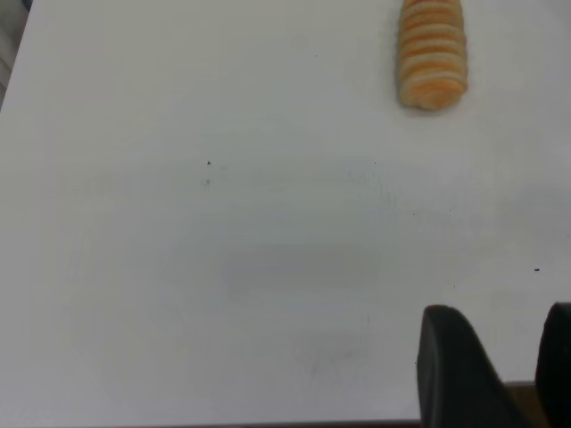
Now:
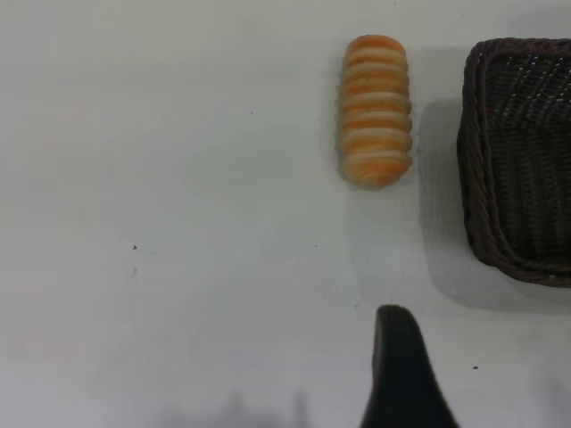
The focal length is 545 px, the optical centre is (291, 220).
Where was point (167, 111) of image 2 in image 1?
[241, 54]
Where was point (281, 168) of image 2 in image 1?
[344, 99]
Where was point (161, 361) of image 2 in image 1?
[231, 257]
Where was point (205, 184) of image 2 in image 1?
[274, 112]
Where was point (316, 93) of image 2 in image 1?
[377, 37]
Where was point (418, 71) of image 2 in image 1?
[475, 18]
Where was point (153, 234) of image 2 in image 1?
[226, 152]
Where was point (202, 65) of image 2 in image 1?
[274, 18]
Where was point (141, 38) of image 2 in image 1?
out of view
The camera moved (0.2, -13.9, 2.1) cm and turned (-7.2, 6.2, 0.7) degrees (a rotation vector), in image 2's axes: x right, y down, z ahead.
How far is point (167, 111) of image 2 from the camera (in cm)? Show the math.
Match in image 1: (241, 54)
Lens distortion: small
Corrected for the turn = (241, 54) rotated by (7.2, -6.2, -0.7) degrees = (174, -27)
Disparity in y = -27 − 111 = -138 px
Pixels from centre = -27 − 220 = -247 px
Depth = (focal length × move down − pixels from centre × move ahead) / disparity = (545 × (-13.9) − (-247) × 2.1) / (-138) = (-7575.5 − (-518.7)) / (-138) = -7056.8 / (-138) = 51.1 cm
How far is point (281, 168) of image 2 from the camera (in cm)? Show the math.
Match in image 1: (344, 99)
Lens distortion: small
Corrected for the turn = (344, 99) rotated by (7.2, -6.2, -0.7) degrees = (284, 25)
Disparity in y = 25 − 168 = -143 px
Pixels from centre = 25 − 220 = -195 px
Depth = (focal length × move down − pixels from centre × move ahead) / disparity = (545 × (-13.9) − (-195) × 2.1) / (-143) = (-7575.5 − (-409.5)) / (-143) = -7166 / (-143) = 50.1 cm
